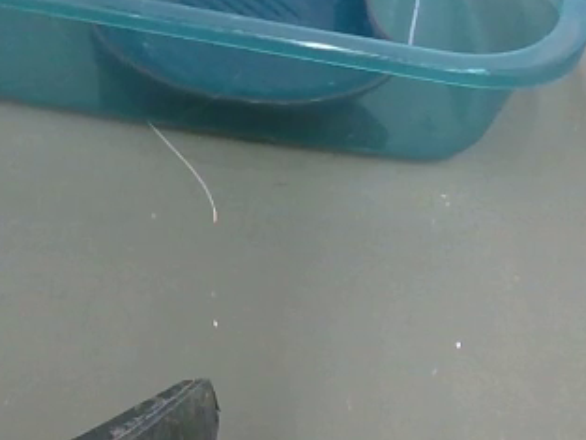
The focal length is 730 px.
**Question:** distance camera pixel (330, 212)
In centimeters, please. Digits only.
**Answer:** 35.9

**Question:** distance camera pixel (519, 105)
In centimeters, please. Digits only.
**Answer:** 42.6

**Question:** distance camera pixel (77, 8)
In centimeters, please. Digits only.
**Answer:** 30.8

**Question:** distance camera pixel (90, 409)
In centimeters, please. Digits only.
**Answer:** 28.4

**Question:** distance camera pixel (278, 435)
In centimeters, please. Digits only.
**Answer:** 28.1

